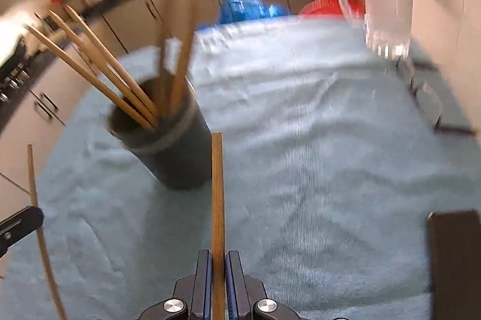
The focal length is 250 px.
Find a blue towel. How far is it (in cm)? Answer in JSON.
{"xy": [337, 171], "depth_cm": 21.0}
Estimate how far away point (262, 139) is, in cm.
25.5
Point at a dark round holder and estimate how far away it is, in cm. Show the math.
Position in the image: (175, 151)
Opposite edges: (133, 154), (208, 127)
Size in pixels = √((208 - 133)² + (154 - 127)²) = 80 px
Real size ≈ 6.9 cm
Distance from the camera = focal length · real size / size in pixels = 250 · 6.9 / 80 = 21.6 cm
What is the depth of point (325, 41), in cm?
31.0
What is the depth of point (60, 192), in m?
0.333
